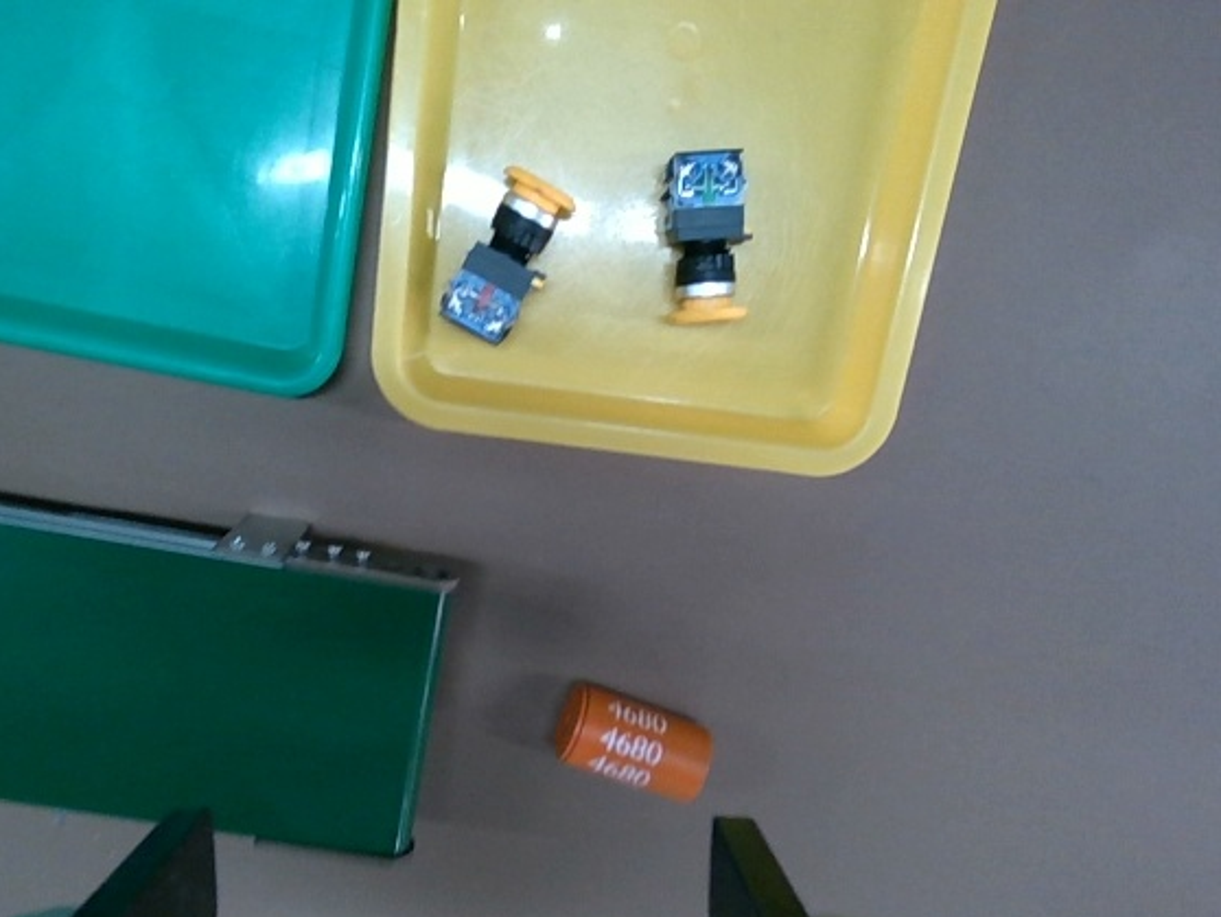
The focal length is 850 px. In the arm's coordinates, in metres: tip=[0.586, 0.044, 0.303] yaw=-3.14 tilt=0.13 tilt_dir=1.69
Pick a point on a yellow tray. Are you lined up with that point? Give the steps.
Yellow tray: pixel (843, 97)
Going straight down, the gripper lands at: (491, 503)
Error right in the picture ≈ 0.175 m
Error up in the picture ≈ 0.202 m
Picture right, in the arm's axes = (cos(yaw), sin(yaw)) = (cos(-3.14), sin(-3.14)) = (-1.000, -0.002)
Picture up, in the arm's axes = (-sin(yaw), cos(yaw)) = (0.002, -1.000)
Move = error right × picture right + error up × picture up = 0.175 × (-1.000, -0.002) + 0.202 × (0.002, -1.000) = (-0.175, -0.202) m
Target = tip + move = (0.586, 0.044) + (-0.175, -0.202) = (0.411, -0.158) m
Distance to move = √((-0.175)² + (-0.202)²) = 0.267 m
Lined up (within 0.02 m)? 0.267 ≥ 0.02, so no
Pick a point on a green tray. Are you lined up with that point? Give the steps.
Green tray: pixel (55, 657)
Going straight down, the gripper lands at: (491, 503)
Error right in the picture ≈ -0.211 m
Error up in the picture ≈ -0.058 m
Picture right, in the arm's axes = (cos(yaw), sin(yaw)) = (cos(-3.14), sin(-3.14)) = (-1.000, -0.002)
Picture up, in the arm's axes = (-sin(yaw), cos(yaw)) = (0.002, -1.000)
Move = error right × picture right + error up × picture up = -0.211 × (-1.000, -0.002) + (-0.058) × (0.002, -1.000) = (0.211, 0.058) m
Target = tip + move = (0.586, 0.044) + (0.211, 0.058) = (0.797, 0.102) m
Distance to move = √(0.211² + 0.058²) = 0.219 m
Lined up (within 0.02 m)? 0.219 ≥ 0.02, so no
